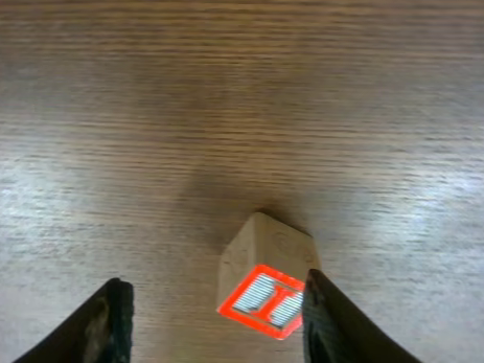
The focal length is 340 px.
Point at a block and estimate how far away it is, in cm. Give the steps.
Location: (269, 257)
Opposite edges: (246, 326), (288, 226)
Size in pixels = sqrt((288 - 246)^2 + (326 - 226)^2) = 108 px
Actual size ≈ 4.1 cm
Depth = focal length * actual size / size in pixels = 340 * 4.1 / 108 = 12.9 cm
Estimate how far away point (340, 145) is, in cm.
12.1
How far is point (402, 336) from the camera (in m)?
0.167
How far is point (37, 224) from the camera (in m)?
0.153
